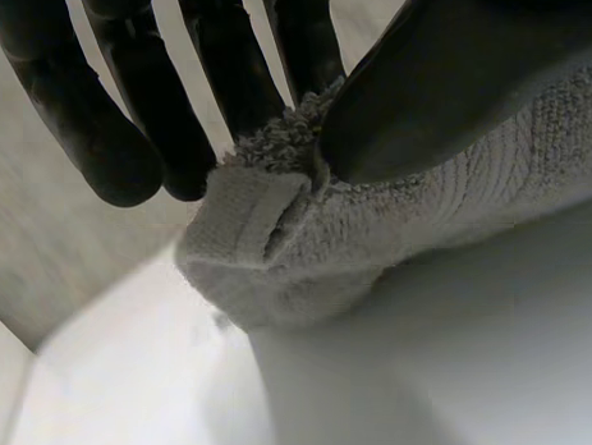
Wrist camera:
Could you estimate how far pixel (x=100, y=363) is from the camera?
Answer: Approximately 0.469 metres
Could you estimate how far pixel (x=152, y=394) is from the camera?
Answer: Approximately 0.372 metres
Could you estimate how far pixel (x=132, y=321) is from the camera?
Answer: Approximately 0.509 metres
